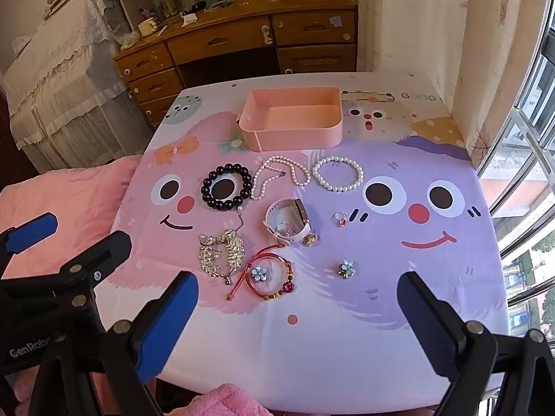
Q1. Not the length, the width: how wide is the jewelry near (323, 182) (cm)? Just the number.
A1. 7.8

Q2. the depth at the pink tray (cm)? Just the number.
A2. 47.2

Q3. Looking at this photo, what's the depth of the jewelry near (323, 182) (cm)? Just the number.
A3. 37.5

